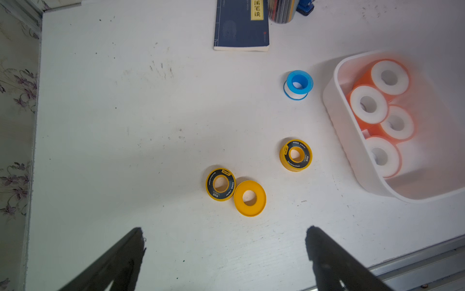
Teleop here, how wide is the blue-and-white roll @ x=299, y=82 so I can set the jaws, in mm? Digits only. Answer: 51
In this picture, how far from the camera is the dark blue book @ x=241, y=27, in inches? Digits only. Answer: 15.4
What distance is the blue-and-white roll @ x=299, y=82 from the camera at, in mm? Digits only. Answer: 355
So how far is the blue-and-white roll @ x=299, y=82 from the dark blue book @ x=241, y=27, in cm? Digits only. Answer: 18.7
